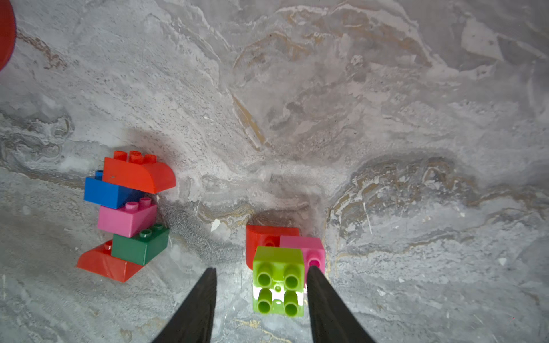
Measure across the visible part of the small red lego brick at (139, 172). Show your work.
Actual span ≈ 2.7 cm
Edges: (136, 189), (143, 156)
Span in the image = sqrt((143 - 136)^2 + (189 - 156)^2) = 34 px
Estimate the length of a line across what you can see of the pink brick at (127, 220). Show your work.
Actual span ≈ 2.5 cm
Edges: (124, 205), (131, 236)
Span in the image = sqrt((131 - 124)^2 + (236 - 205)^2) = 32 px
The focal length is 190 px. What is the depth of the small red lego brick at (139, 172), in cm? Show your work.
Distance = focal length * actual span / span in the image = 190 * 2.7 / 34 = 15.1 cm
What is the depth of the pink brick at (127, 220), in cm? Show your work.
Distance = focal length * actual span / span in the image = 190 * 2.5 / 32 = 14.8 cm
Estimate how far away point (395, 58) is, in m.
0.151
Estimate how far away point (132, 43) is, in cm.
17.9
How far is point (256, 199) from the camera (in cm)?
17.5
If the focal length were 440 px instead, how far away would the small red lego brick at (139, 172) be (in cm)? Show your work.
Distance = focal length * actual span / span in the image = 440 * 2.7 / 34 = 34.9 cm
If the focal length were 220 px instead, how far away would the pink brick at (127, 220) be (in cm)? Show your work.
Distance = focal length * actual span / span in the image = 220 * 2.5 / 32 = 17.2 cm
